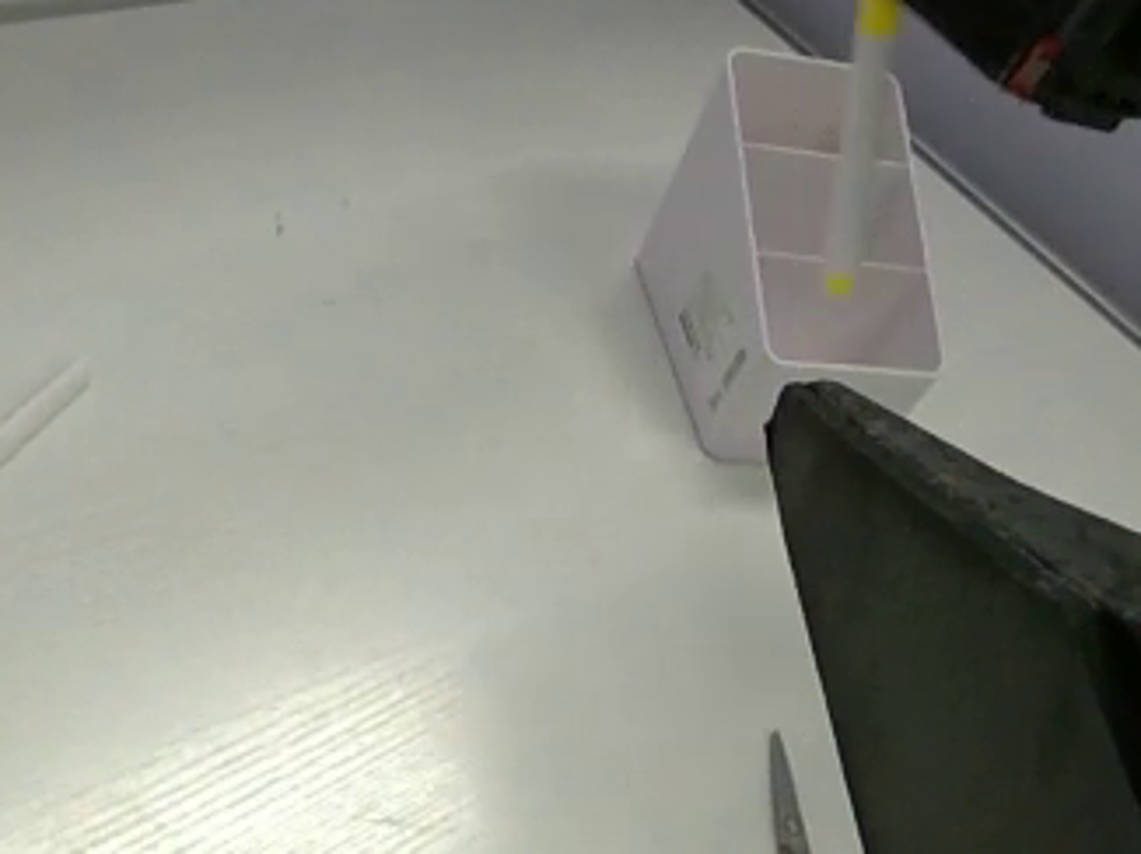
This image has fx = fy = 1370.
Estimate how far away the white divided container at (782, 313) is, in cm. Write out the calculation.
Physical size ≈ 14.2 cm
Edges: (639, 272), (922, 230)
Size in the image = sqrt((922 - 639)^2 + (272 - 230)^2) = 286 px
Distance = focal length * physical size / size in the image = 1370 * 14.2 / 286 = 68.0 cm
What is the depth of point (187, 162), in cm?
70.0
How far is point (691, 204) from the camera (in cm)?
67.7
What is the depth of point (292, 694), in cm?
49.6
